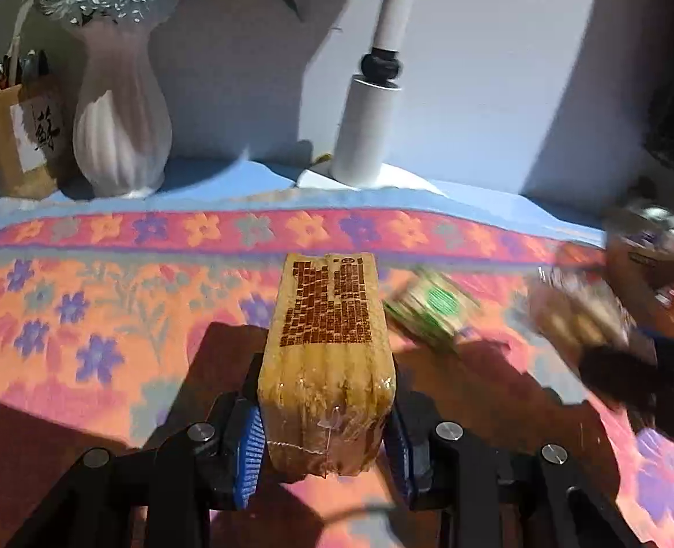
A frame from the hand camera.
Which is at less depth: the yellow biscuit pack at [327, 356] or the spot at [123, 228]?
the yellow biscuit pack at [327, 356]
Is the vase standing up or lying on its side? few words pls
standing upright
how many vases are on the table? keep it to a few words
one vase
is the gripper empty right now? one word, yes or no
no
